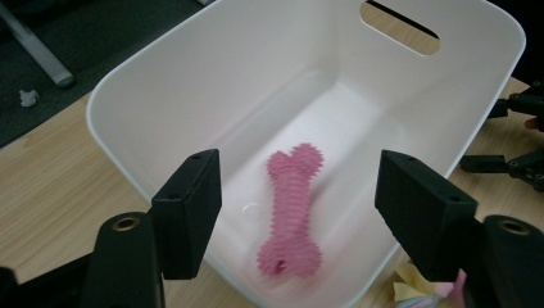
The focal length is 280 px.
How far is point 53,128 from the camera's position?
0.316 metres

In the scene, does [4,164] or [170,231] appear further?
[4,164]

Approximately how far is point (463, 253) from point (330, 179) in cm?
22.4

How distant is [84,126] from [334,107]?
292mm

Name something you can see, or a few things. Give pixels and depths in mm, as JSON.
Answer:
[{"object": "pink spiky toy bone", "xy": [291, 209], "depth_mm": 256}, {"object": "slot handle", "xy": [399, 26], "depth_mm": 404}]

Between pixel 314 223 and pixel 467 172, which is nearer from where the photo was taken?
pixel 314 223

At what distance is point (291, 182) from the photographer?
0.269 meters

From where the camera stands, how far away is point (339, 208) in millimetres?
279

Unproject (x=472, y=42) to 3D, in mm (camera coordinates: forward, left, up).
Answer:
(223, -162, 90)

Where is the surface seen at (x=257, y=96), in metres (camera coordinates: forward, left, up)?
(0.316, 0.017, 0.065)

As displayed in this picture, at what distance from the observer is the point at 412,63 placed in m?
0.275

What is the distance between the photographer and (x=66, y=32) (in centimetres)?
132.0

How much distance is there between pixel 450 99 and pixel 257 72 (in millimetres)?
186

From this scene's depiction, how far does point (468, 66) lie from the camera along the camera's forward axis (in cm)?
23.3

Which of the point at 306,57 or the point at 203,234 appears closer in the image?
the point at 203,234

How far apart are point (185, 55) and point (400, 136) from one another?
242 millimetres

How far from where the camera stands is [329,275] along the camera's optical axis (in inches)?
9.92

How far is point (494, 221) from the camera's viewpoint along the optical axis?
2.56 inches
